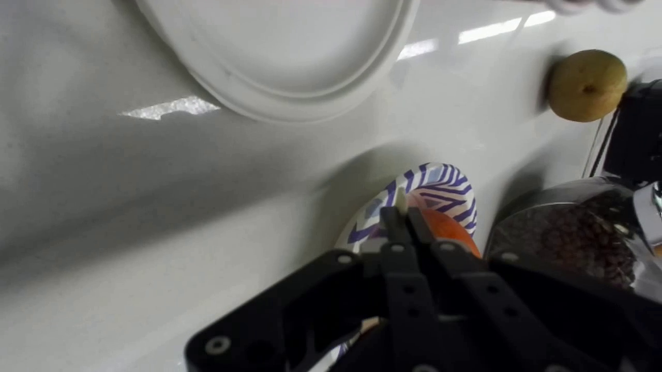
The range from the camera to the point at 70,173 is 130mm.
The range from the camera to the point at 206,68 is 137mm.
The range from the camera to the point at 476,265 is 117mm.
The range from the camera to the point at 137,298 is 160mm.
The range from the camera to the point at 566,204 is 349mm.
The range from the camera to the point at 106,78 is 128mm.
